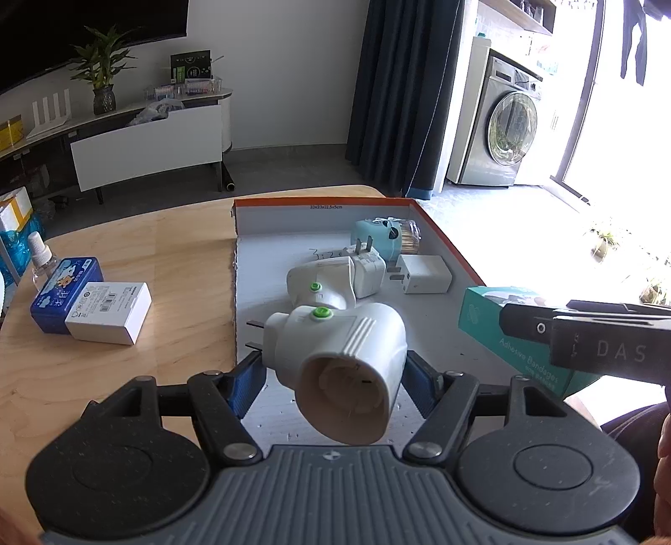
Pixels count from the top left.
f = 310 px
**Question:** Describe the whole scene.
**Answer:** A black gripper reaches over a light wooden table, with a white plug-in device between its jaws and a shallow orange-rimmed box below holding more small items. Small boxes and a spray bottle sit on the table to the left. Behind are a TV stand with a plant, a dark curtain and a front-loading washing machine in a bright area.

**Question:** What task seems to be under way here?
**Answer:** A gripper seems to be picking up or placing a white plug-in device at the shallow box.

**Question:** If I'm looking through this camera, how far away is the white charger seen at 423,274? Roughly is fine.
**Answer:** about 12in

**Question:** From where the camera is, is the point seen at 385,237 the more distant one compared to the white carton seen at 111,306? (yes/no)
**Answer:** yes

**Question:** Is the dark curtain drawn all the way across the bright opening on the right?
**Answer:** No, it isn't.

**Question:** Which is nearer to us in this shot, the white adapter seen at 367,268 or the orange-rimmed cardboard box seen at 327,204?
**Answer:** the white adapter

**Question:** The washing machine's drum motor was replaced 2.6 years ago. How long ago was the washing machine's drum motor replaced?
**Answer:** 2.6 years ago

